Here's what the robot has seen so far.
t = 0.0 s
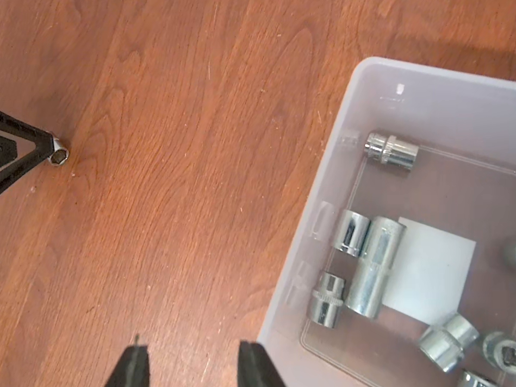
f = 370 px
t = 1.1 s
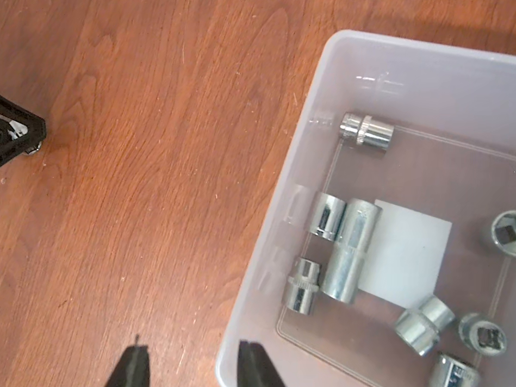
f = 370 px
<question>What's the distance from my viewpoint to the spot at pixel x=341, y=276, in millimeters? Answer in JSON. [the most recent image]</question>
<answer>{"result_mm": 201}</answer>
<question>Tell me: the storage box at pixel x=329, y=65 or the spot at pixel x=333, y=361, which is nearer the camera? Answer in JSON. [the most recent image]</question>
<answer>{"result": "storage box at pixel x=329, y=65"}</answer>
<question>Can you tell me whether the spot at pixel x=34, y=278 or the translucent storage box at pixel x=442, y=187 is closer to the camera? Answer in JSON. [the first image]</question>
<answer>{"result": "translucent storage box at pixel x=442, y=187"}</answer>
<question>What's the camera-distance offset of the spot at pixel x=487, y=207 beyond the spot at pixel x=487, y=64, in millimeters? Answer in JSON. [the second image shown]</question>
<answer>{"result_mm": 56}</answer>
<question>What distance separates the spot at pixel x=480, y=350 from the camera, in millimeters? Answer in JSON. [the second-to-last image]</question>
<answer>{"result_mm": 206}</answer>
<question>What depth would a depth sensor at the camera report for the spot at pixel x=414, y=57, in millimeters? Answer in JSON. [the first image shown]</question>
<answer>{"result_mm": 235}</answer>
